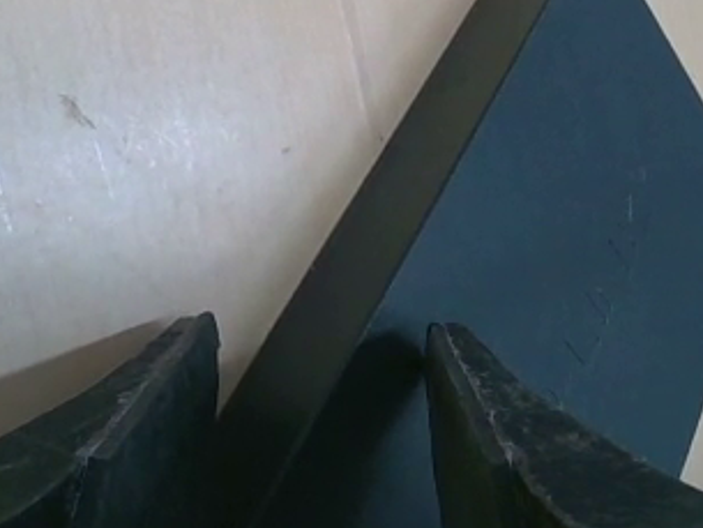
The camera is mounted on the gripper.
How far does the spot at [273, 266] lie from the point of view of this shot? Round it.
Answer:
That's 16 cm.
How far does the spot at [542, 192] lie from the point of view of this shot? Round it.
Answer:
That's 17 cm.
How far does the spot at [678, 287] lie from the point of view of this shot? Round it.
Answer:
That's 20 cm.
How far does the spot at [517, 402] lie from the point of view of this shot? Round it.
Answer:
That's 11 cm.
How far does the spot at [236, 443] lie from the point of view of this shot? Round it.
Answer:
That's 14 cm.
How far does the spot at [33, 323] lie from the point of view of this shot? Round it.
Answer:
That's 13 cm.
